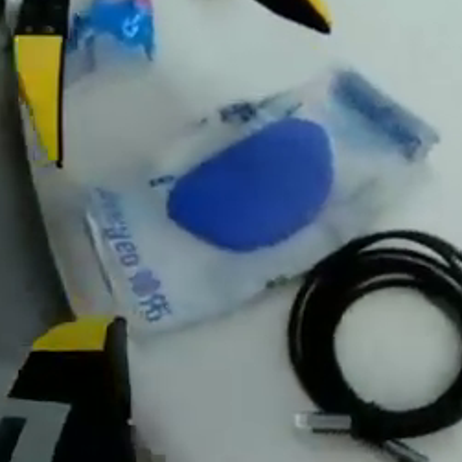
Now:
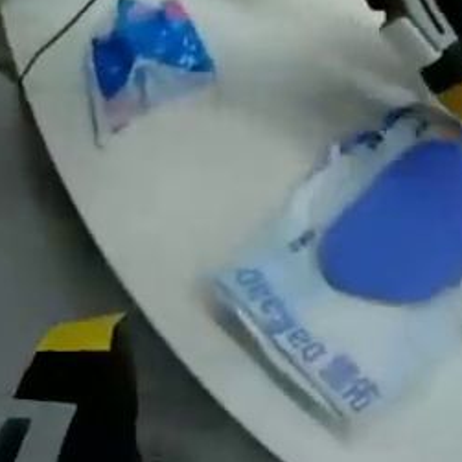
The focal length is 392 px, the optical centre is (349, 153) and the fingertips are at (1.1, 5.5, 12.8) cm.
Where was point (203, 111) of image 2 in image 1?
[134, 78]
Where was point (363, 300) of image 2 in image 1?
[193, 236]
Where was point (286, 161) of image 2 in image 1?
[177, 121]
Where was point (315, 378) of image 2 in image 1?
[124, 281]
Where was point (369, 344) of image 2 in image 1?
[179, 270]
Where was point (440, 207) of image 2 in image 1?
[283, 173]
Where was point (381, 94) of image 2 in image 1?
[276, 81]
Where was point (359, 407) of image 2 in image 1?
[152, 318]
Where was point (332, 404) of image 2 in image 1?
[131, 307]
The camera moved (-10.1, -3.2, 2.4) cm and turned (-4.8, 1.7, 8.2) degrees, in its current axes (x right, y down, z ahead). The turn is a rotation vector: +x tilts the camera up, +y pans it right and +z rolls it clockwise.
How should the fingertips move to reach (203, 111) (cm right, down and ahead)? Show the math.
Match in image 1: (134, 78)
Lens distortion: too large to triangulate
Depth ≈ 26.6 cm
Right of the camera ≈ -10.5 cm
Down from the camera ≈ -3.0 cm
Offset = (right, down, depth) - fingertips = (-10.5, -3.0, 26.6) - (1.1, 5.5, 12.8) = (-11.6, -8.5, 13.8) cm
Between the fingers? no
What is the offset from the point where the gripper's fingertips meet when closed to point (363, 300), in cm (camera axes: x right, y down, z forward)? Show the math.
Match in image 1: (193, 236)
Lens distortion: too large to triangulate
Depth ≈ 19.2 cm
Right of the camera ≈ 0.7 cm
Down from the camera ≈ 7.6 cm
Offset = (right, down, depth) - fingertips = (0.7, 7.6, 19.2) - (1.1, 5.5, 12.8) = (-0.4, 2.1, 6.4) cm
Between the fingers? no
